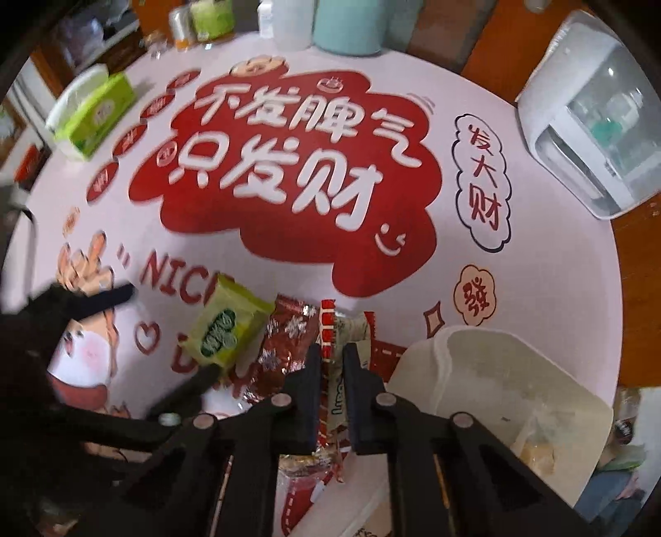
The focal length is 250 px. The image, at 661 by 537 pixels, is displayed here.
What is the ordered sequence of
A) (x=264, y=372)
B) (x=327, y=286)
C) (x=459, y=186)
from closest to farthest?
(x=264, y=372) → (x=327, y=286) → (x=459, y=186)

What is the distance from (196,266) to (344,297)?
123mm

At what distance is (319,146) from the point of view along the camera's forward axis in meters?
0.220

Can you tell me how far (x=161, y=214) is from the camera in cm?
19.2

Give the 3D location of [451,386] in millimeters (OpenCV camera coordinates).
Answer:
(96, 81, 175)

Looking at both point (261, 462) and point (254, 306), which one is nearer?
point (261, 462)

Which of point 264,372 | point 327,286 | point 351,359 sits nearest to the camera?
point 351,359

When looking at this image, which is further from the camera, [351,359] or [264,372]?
[264,372]

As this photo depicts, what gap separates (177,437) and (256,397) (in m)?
0.114

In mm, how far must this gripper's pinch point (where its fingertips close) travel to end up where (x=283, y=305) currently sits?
62

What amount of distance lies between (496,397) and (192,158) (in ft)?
1.197

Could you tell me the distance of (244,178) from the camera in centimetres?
20.6

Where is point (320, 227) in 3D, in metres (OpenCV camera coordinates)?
(-0.009, -0.046, 0.201)

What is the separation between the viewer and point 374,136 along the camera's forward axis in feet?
0.753

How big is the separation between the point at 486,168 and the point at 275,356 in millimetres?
301

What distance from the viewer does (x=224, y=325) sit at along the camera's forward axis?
6.37 inches

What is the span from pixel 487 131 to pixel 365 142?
0.202 meters

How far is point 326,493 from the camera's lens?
14.5 cm

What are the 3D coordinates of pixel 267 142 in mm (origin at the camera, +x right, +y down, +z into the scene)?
(-64, -141, 217)

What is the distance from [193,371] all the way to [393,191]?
22.9 centimetres

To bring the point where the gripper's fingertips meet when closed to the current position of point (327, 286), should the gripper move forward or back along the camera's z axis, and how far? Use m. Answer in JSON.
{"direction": "forward", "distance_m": 0.061}

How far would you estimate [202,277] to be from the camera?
184 mm

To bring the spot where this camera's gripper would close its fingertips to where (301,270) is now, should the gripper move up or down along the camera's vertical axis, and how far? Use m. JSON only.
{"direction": "up", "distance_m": 0.047}

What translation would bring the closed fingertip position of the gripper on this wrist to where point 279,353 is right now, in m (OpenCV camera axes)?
(-0.037, 0.011, 0.037)

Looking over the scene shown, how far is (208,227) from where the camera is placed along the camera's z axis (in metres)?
0.193

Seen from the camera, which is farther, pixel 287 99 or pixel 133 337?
pixel 287 99

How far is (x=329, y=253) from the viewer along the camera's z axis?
197 mm
